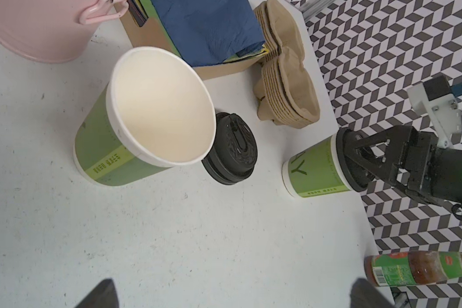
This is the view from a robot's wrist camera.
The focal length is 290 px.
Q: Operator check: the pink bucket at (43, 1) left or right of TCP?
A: left
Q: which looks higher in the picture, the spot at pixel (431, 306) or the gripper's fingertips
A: the gripper's fingertips
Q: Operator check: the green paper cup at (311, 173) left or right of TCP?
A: right
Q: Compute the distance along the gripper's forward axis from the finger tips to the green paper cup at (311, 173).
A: approximately 12.0 in
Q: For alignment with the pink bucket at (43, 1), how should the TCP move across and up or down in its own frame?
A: 5.2 in left and 2.5 in up
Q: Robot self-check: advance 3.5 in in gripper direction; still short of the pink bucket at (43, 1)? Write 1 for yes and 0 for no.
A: 1
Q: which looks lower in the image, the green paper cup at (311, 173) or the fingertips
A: the fingertips
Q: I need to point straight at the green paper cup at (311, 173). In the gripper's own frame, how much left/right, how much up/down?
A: 5.4 in right and 7.2 in down
